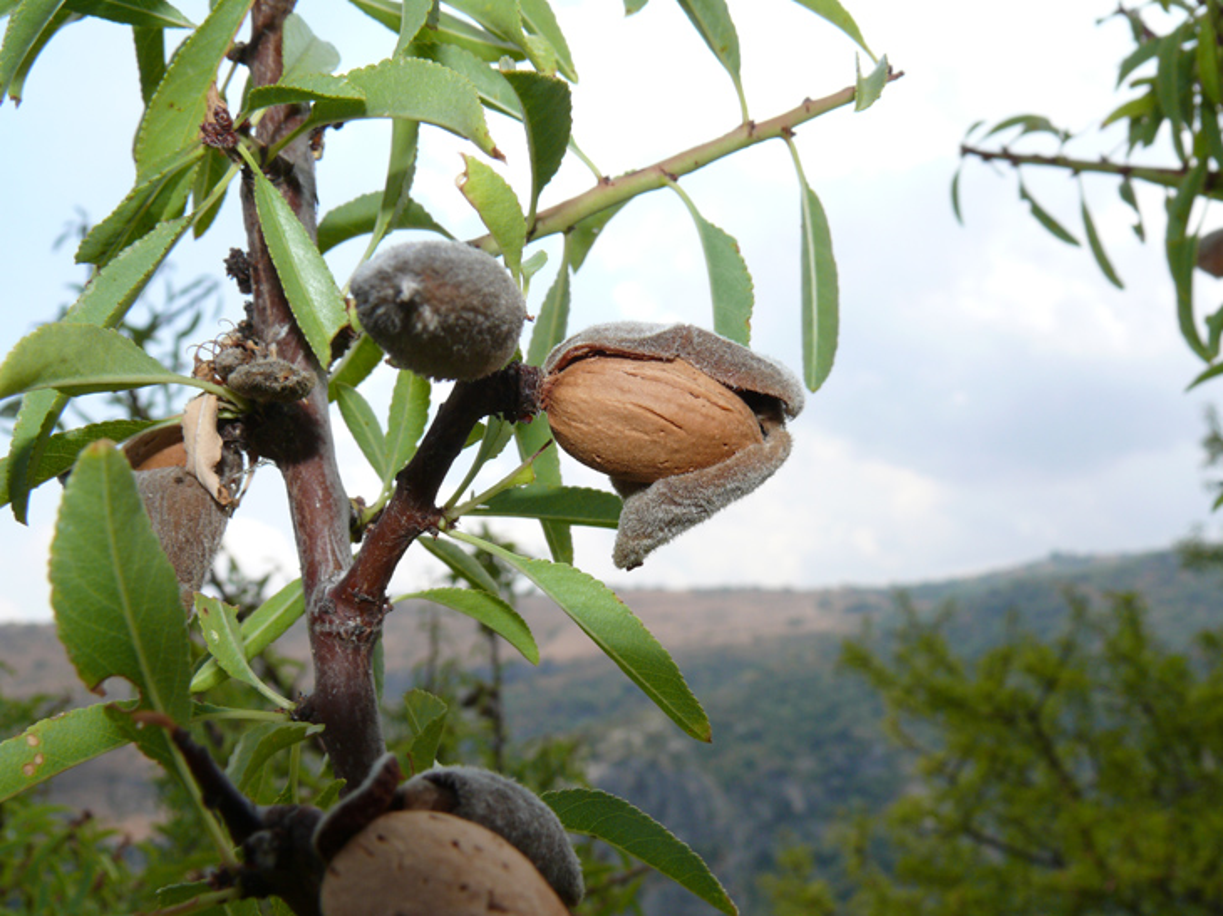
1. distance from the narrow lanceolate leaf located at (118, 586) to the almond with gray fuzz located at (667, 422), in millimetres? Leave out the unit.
76
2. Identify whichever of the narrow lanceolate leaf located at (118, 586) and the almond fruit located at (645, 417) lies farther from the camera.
almond fruit
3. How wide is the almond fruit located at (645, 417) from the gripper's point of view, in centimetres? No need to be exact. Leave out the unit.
2
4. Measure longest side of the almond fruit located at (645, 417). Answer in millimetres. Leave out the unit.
32
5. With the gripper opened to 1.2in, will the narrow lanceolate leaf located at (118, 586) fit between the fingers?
yes
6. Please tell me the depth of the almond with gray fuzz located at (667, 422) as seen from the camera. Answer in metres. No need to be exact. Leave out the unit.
0.16
